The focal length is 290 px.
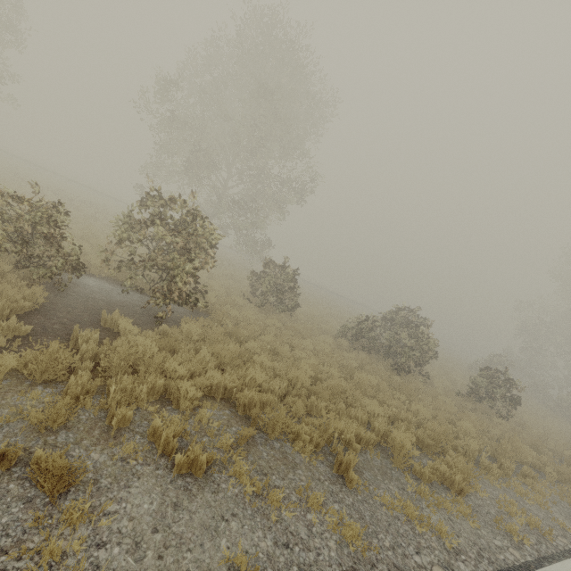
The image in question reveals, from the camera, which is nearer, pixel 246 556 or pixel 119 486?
pixel 246 556

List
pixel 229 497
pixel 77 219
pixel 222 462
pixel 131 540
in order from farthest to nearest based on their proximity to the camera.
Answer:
pixel 77 219
pixel 222 462
pixel 229 497
pixel 131 540

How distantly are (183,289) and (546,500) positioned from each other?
37.8 feet

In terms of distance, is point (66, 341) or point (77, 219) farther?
point (77, 219)

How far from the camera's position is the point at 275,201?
2284 centimetres

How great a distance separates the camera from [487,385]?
14344 millimetres

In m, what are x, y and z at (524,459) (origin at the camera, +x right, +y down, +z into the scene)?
(8.16, 5.94, 9.77)

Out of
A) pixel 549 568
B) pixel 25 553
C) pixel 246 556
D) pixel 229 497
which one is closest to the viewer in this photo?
pixel 25 553

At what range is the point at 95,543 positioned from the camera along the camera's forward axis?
8.63 ft

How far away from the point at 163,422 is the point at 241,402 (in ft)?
5.95

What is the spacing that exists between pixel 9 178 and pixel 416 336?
26.4 meters

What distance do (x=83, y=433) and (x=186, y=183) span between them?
26470 millimetres

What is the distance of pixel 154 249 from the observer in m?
8.48

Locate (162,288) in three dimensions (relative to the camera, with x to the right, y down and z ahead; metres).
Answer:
(-3.53, 0.09, 8.21)

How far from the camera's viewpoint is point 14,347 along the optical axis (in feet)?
15.8

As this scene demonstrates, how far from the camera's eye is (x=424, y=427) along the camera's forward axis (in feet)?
27.7

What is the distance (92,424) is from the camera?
3840 millimetres

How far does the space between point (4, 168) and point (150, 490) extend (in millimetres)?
26808

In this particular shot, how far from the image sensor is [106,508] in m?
2.94

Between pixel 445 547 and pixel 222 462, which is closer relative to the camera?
pixel 222 462

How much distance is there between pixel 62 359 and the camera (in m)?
4.34

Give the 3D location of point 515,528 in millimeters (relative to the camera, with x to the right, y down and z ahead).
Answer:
(4441, 4700, 5520)
